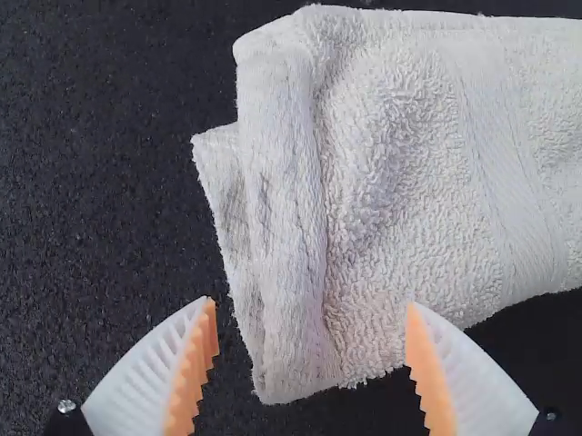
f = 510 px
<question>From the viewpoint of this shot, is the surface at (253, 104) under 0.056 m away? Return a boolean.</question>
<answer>False</answer>
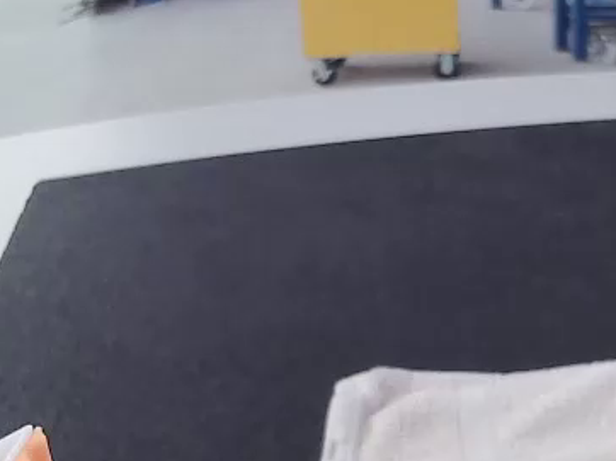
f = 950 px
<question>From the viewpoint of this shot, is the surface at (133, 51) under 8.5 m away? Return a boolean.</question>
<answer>True</answer>
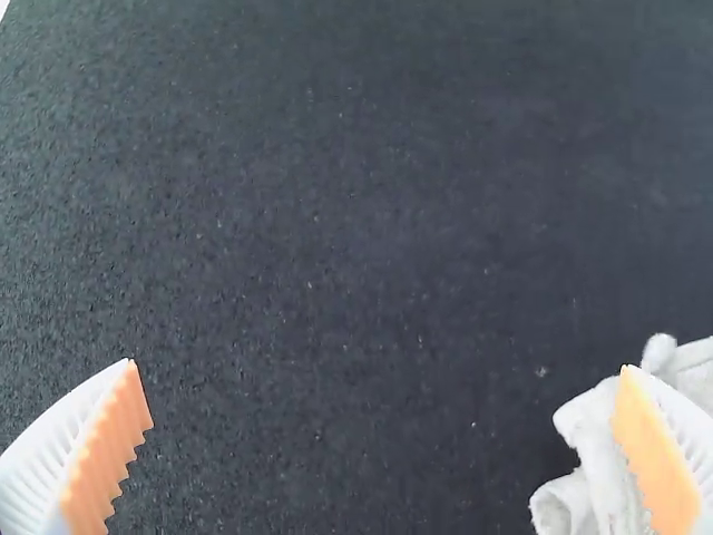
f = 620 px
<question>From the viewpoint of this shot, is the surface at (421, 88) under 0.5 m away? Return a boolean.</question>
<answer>True</answer>
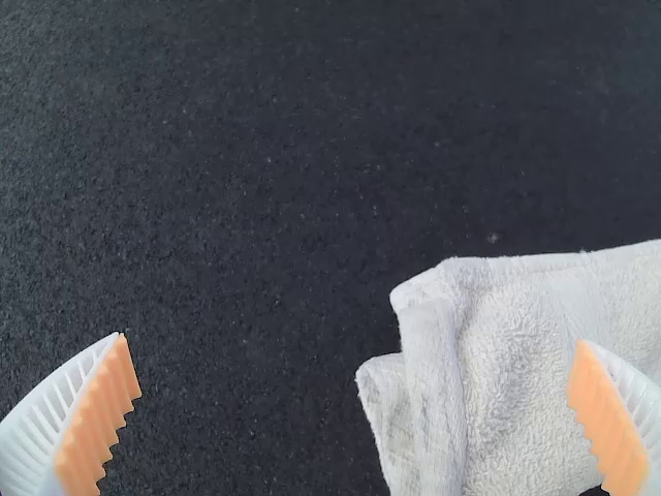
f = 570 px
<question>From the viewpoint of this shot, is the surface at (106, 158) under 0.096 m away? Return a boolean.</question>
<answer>False</answer>
